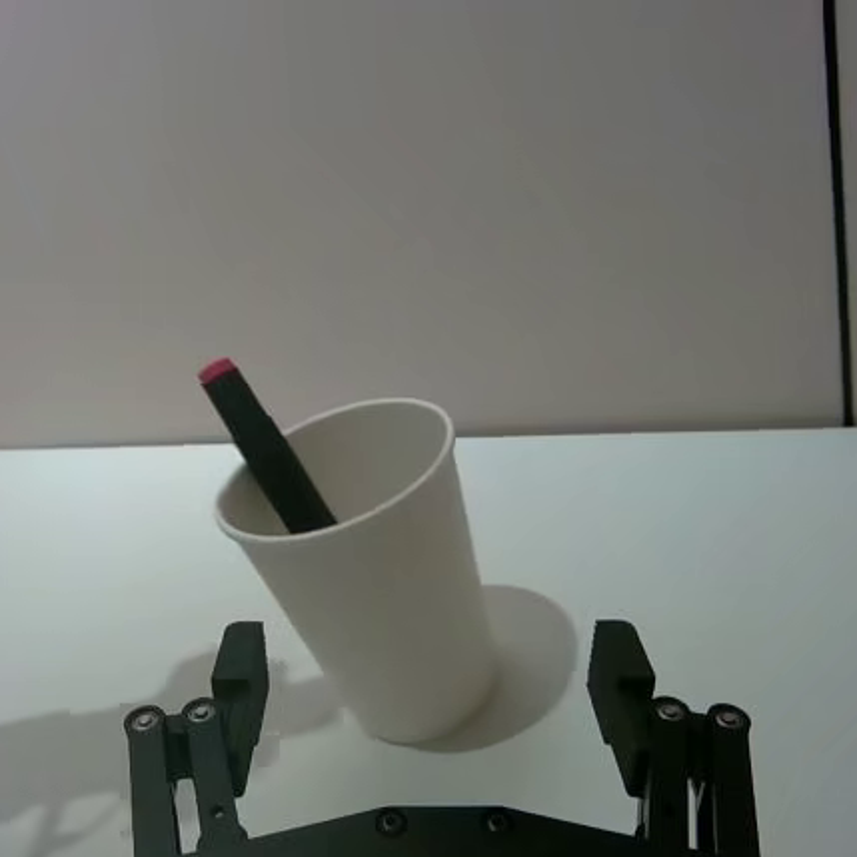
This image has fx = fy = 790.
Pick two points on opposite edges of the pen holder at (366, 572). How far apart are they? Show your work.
Physical size ≈ 12.9 cm
Edges: (300, 423), (489, 691)
Apparent size = √((489 − 300)² + (691 − 423)²) = 328 px
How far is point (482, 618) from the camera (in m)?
0.30
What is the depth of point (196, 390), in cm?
60.3
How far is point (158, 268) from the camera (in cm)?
54.4
